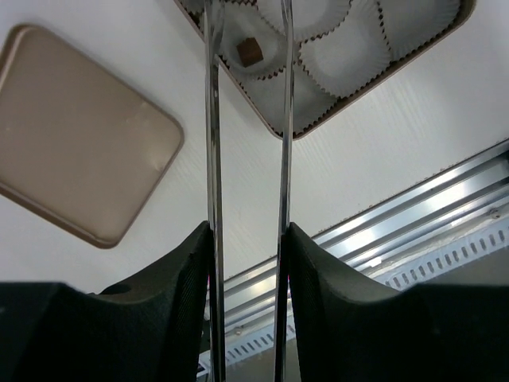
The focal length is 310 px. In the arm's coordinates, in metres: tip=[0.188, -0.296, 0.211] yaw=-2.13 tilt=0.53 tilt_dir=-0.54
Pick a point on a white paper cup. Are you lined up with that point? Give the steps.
White paper cup: at (315, 16)
Going straight down, the gripper lands at: (252, 146)
Gap right in the picture ≈ 0.057 m
Gap up in the picture ≈ 0.122 m
Picture right, in the arm's axes = (cos(yaw), sin(yaw)) = (cos(-2.13), sin(-2.13)) = (-0.531, -0.848)
Picture up, in the arm's axes = (-sin(yaw), cos(yaw)) = (0.848, -0.531)
Move = gap right × picture right + gap up × picture up = 0.057 × (-0.531, -0.848) + 0.122 × (0.848, -0.531) = (0.073, -0.113) m
Goal = tip + move = (0.188, -0.296) + (0.073, -0.113) = (0.261, -0.409) m
Distance to move = √(0.073² + (-0.113)²) = 0.135 m
Lined up (within 0.02 m)? 0.135 ≥ 0.02, so no
